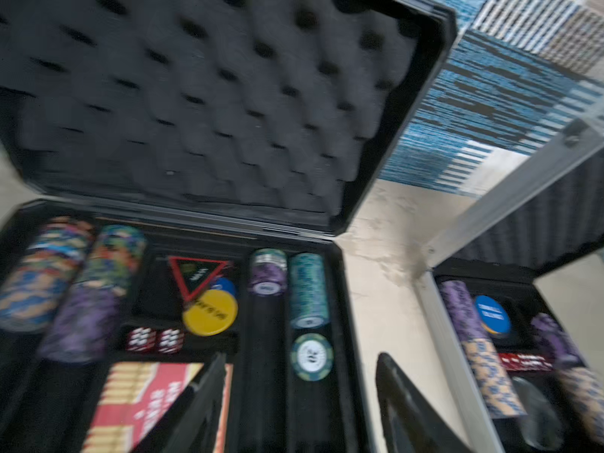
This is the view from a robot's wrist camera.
[request] Need depth of the spot at x=247, y=14 from the camera. Answer in centimetres.
[reply] ~16.1 centimeters
[request] Is the spot at x=519, y=148 farther from the camera than the spot at x=282, y=351? Return a boolean.
[reply] true
[request] What depth does the camera see the spot at x=481, y=221 at? Answer in centimetres.
[reply] ~27.0 centimeters
[request] Is the gap between the camera and the spot at x=474, y=282 smaller than 54 centimeters? Return a boolean.
[reply] true
[request] Which has the larger depth value, the spot at x=243, y=44 or the spot at x=557, y=89?
[reply] the spot at x=557, y=89
[request] Estimate the distance that separates the spot at x=282, y=351 and the spot at x=247, y=14. Answer in centimetres.
[reply] ~25.7 centimeters
